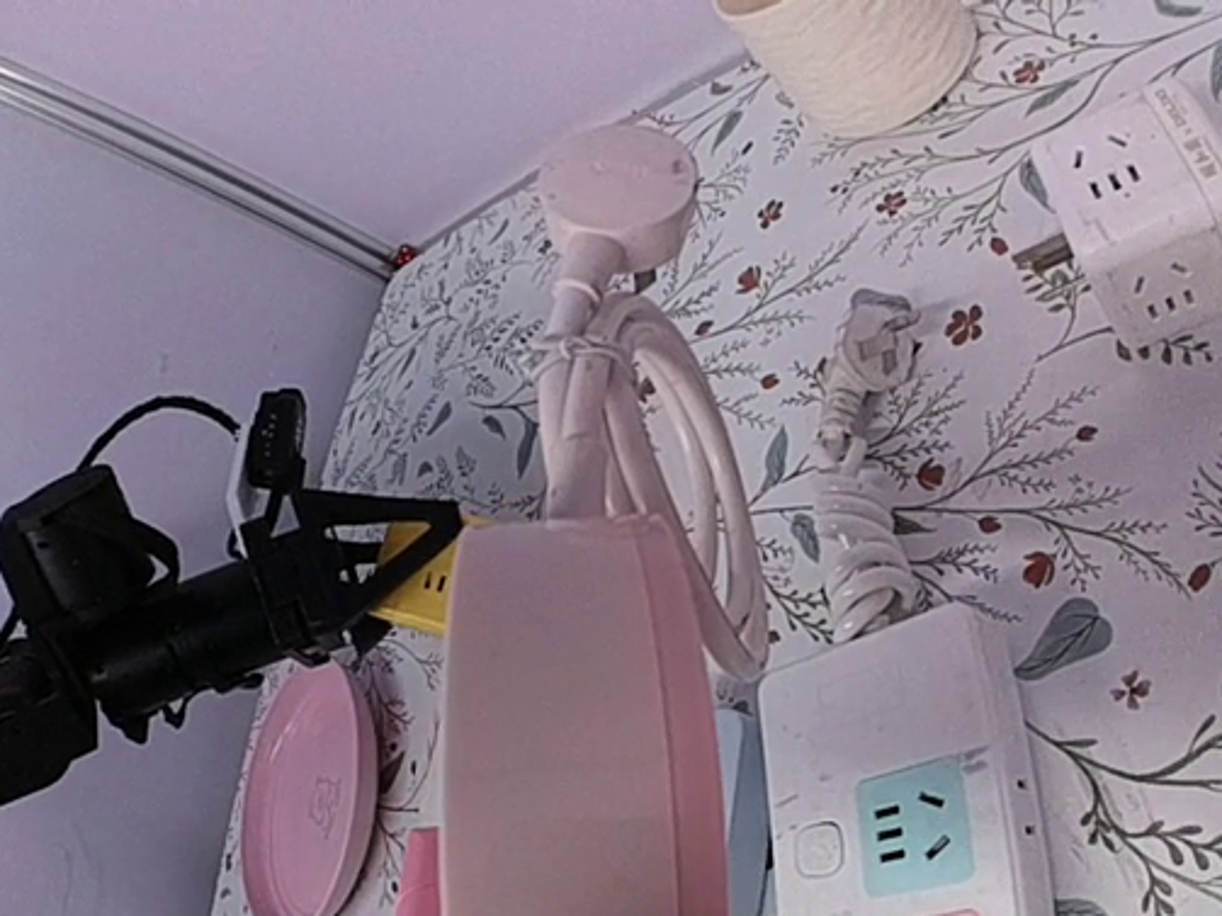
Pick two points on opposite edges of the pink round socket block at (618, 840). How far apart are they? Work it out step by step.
Actual span ≈ 2.7 cm
Edges: (440, 840), (722, 840)
Span in the image = 722 − 440 = 282 px
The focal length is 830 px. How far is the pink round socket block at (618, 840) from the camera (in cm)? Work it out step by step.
Depth = focal length × actual span / span in the image = 830 × 2.7 / 282 = 7.9 cm
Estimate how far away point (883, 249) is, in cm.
31.4
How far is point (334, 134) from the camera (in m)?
0.637
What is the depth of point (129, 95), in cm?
60.2
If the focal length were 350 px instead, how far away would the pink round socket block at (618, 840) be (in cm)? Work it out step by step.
Depth = focal length × actual span / span in the image = 350 × 2.7 / 282 = 3.4 cm
